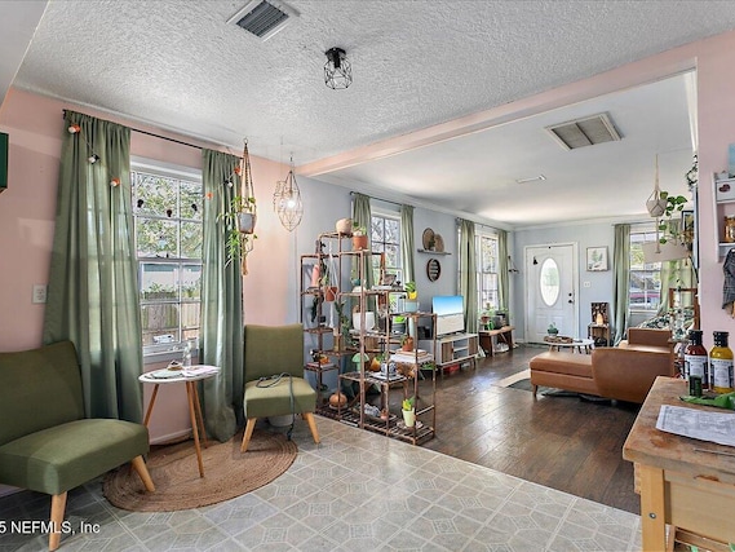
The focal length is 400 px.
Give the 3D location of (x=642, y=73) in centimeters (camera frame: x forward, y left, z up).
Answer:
(220, -151, 111)

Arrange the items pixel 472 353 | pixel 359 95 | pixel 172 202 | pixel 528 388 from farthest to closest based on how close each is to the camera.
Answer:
pixel 472 353 > pixel 528 388 > pixel 172 202 > pixel 359 95

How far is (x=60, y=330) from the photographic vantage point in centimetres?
263

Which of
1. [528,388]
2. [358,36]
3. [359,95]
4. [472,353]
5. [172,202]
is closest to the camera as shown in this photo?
[358,36]

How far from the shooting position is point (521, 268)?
28.0ft

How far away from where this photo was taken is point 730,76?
6.38ft

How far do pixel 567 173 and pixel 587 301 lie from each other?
4.11 meters

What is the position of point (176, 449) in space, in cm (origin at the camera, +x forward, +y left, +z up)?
(307, 145, -132)

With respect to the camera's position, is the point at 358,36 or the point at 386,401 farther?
the point at 386,401

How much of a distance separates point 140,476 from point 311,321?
2.04 metres

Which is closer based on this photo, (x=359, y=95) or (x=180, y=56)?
(x=180, y=56)

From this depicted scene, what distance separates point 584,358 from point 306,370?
2999mm

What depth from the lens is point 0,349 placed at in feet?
8.05

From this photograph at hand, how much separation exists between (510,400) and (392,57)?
141 inches

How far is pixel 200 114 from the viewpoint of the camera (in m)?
2.93

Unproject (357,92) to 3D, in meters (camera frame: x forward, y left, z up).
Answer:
(2.62, 0.07, 1.19)

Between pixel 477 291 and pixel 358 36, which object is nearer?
pixel 358 36

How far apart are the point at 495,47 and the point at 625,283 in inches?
257

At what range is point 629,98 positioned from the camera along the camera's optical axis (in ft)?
8.83

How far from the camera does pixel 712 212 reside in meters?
1.95

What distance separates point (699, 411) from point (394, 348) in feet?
11.2

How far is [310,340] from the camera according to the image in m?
4.30

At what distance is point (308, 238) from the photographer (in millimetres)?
4310
